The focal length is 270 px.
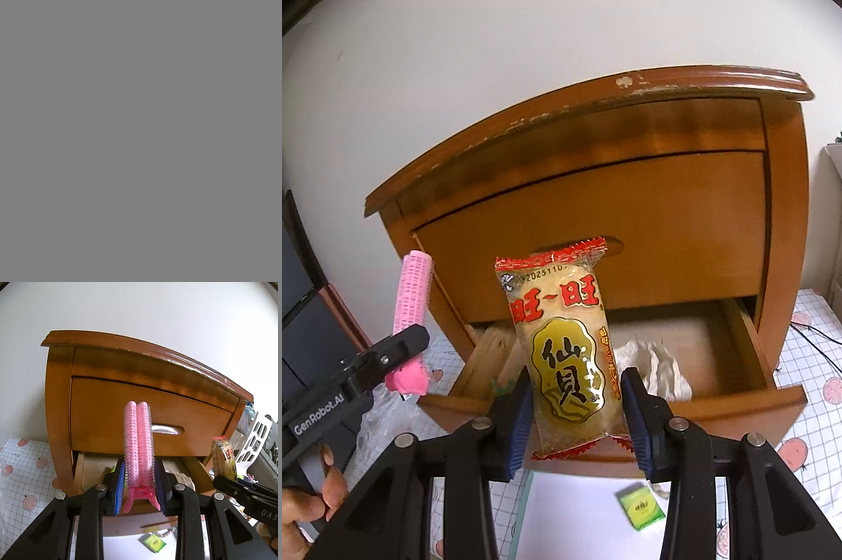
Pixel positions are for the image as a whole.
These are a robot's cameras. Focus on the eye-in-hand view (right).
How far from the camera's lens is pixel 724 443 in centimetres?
6.3

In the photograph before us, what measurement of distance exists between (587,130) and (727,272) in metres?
0.183

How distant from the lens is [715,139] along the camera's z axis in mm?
164

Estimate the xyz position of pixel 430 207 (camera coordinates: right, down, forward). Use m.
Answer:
(-0.146, -0.082, 0.261)

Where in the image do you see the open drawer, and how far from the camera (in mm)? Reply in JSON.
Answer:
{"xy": [735, 404], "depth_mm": 140}

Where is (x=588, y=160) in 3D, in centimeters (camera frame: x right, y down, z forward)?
(2.1, -9.9, 20.3)

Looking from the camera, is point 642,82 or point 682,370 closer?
point 642,82

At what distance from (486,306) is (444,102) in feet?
1.940

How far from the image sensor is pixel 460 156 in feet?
0.665

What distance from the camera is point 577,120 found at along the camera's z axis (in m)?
0.184

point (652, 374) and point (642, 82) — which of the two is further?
point (652, 374)

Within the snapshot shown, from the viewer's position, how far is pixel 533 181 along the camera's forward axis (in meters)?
0.225

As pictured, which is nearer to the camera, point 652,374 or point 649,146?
point 649,146

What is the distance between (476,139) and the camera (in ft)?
0.607

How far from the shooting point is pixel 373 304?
1082 millimetres

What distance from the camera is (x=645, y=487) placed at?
287mm

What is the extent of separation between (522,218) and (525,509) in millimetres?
442

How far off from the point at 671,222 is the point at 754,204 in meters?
0.081
